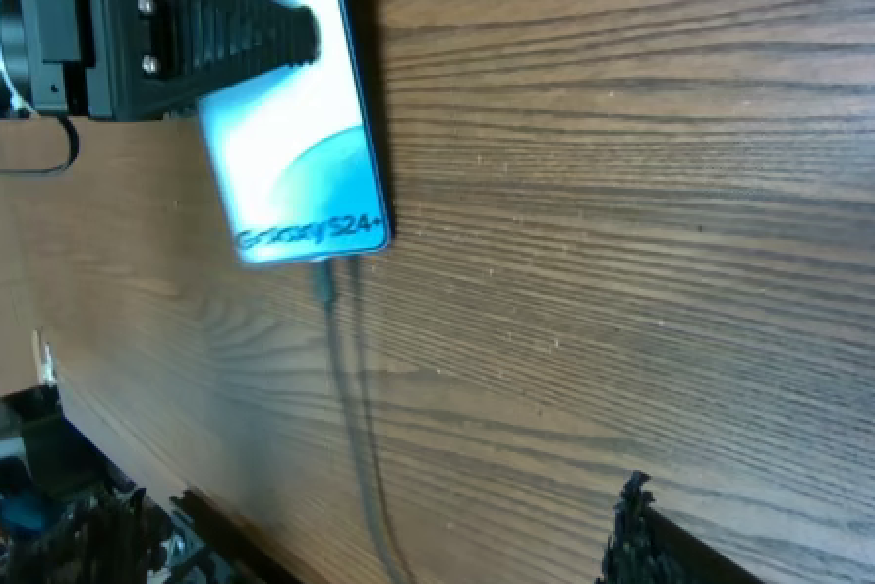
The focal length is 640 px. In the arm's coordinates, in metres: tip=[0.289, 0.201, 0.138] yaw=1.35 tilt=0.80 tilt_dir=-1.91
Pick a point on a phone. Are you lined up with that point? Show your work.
Phone: at (284, 124)
Going straight down, the gripper lands at: (739, 300)
Gap right in the image ~ -0.191 m
Gap up in the image ~ 0.041 m
Image right, in the arm's axes = (cos(yaw), sin(yaw)) = (cos(1.35), sin(1.35)) = (0.219, 0.976)
Image up, in the arm's axes = (-sin(yaw), cos(yaw)) = (-0.976, 0.219)
Move = gap right * image right + gap up * image up = -0.191 * (0.219, 0.976) + 0.041 * (-0.976, 0.219) = (-0.082, -0.177) m
New position = tip + move = (0.289, 0.201) + (-0.082, -0.177) = (0.207, 0.024) m
Length of the move = sqrt((-0.082)**2 + (-0.177)**2) = 0.195 m
Lined up (within 0.02 m)? 0.195 >= 0.02, so no
